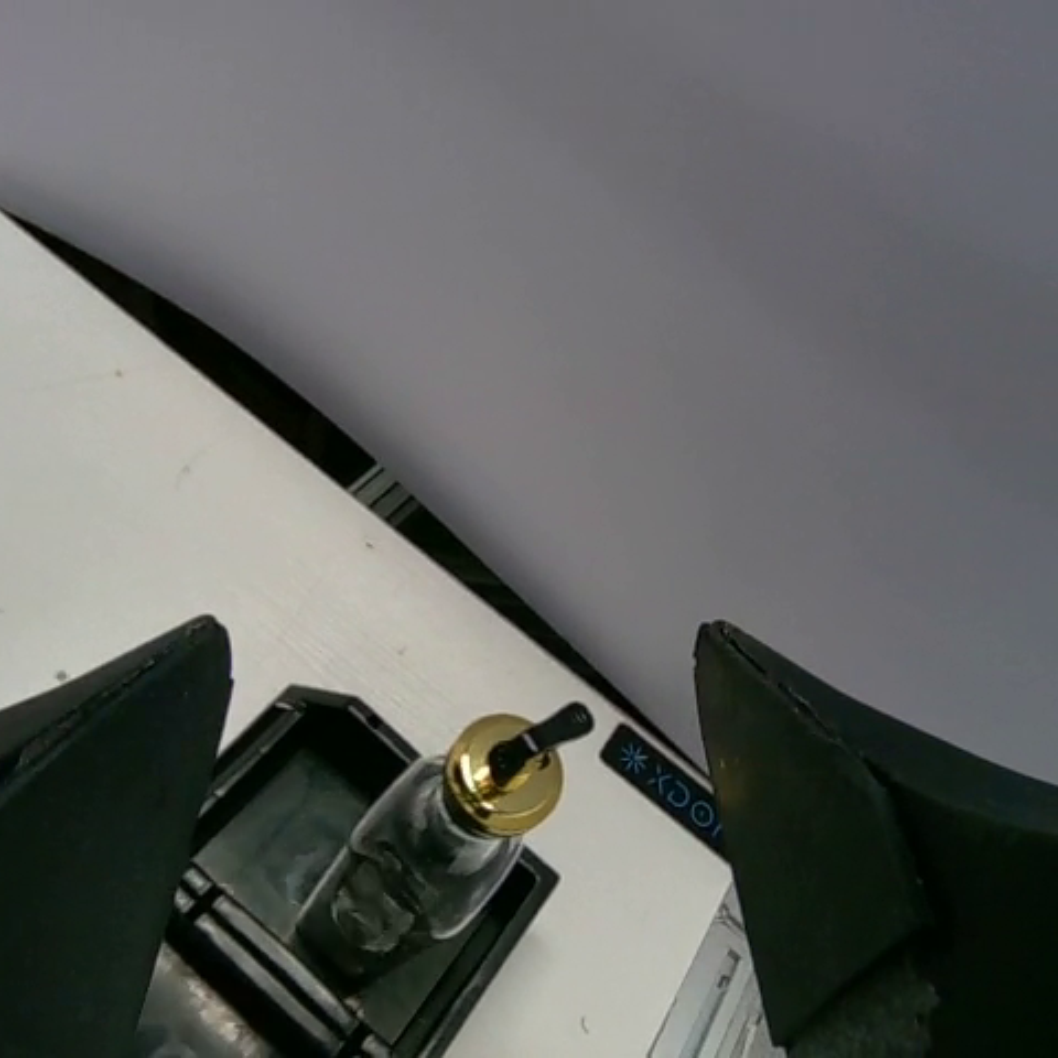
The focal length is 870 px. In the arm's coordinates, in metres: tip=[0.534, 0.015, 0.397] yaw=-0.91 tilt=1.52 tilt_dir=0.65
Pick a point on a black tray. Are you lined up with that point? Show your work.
Black tray: at (236, 992)
Going straight down, the gripper lands at: (275, 955)
Error right in the image ≈ -0.013 m
Error up in the image ≈ -0.013 m
Image right, in the arm's axes = (cos(yaw), sin(yaw)) = (cos(-0.91), sin(-0.91)) = (0.614, -0.790)
Image up, in the arm's axes = (-sin(yaw), cos(yaw)) = (0.790, 0.614)
Move = error right × image right + error up × image up = -0.013 × (0.614, -0.790) + (-0.013) × (0.790, 0.614) = (-0.018, 0.002) m
New position = tip + move = (0.534, 0.015) + (-0.018, 0.002) = (0.516, 0.017) m
Distance to move = √((-0.018)² + 0.002²) = 0.018 m
Lined up (within 0.02 m)? 0.018 < 0.02, so yes
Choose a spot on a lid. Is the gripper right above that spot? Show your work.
Lid: at (505, 765)
Going straight down, the gripper lands at: (275, 955)
Error right in the image ≈ 0.040 m
Error up in the image ≈ 0.019 m
Image right, in the arm's axes = (cos(yaw), sin(yaw)) = (cos(-0.91), sin(-0.91)) = (0.614, -0.790)
Image up, in the arm's axes = (-sin(yaw), cos(yaw)) = (0.790, 0.614)
Move = error right × image right + error up × image up = 0.040 × (0.614, -0.790) + 0.019 × (0.790, 0.614) = (0.040, -0.020) m
New position = tip + move = (0.534, 0.015) + (0.040, -0.020) = (0.574, -0.005) m
Distance to move = √(0.040² + (-0.020)²) = 0.045 m
Lined up (within 0.02 m)? 0.045 ≥ 0.02, so no
